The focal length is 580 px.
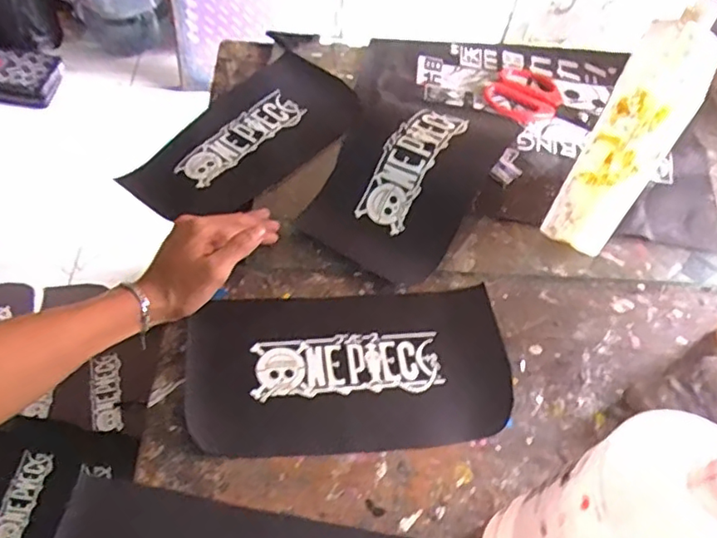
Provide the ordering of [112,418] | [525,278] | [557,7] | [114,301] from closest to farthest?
[114,301]
[525,278]
[112,418]
[557,7]

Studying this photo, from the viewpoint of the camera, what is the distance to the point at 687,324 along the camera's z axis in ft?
1.862

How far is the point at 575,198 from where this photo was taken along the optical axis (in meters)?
0.554

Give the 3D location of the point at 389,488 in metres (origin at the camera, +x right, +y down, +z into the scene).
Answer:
(0.024, 0.172, 0.448)

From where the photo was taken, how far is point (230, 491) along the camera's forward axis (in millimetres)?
435

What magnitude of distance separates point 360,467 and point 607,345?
0.861 ft

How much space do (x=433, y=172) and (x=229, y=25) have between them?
3.542 ft

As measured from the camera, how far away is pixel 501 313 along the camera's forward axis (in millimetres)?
553

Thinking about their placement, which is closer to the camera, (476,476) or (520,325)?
(476,476)

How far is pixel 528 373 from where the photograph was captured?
520 mm

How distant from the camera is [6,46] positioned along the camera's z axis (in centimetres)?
138.1

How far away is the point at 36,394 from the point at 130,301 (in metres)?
0.096

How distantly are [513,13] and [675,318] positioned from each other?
1.460 m

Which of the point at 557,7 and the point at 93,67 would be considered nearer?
the point at 93,67

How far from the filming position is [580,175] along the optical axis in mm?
535

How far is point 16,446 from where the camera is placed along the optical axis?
3.228 feet

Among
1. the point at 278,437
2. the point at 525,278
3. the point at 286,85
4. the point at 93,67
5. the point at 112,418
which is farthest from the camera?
the point at 93,67

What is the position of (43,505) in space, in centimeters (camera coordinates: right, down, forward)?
(-54.1, 40.5, 95.6)

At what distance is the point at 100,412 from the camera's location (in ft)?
3.466

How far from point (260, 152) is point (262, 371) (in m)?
0.263

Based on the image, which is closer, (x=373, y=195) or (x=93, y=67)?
(x=373, y=195)

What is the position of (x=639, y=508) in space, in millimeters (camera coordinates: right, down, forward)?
(123, 105, 255)

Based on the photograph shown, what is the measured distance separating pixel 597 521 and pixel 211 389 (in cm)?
32.8
